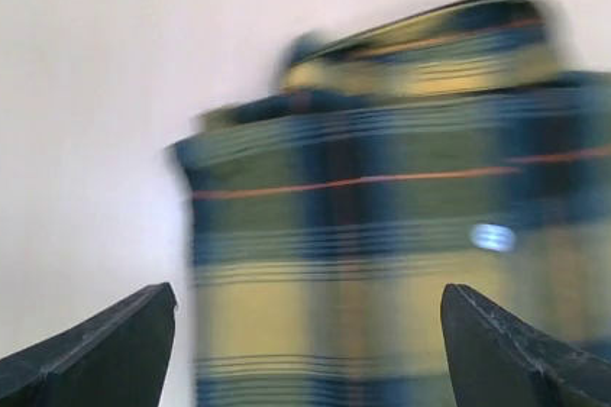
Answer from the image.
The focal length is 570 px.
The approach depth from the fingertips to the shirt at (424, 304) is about 63 mm.
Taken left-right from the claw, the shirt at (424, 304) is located 56 mm right.
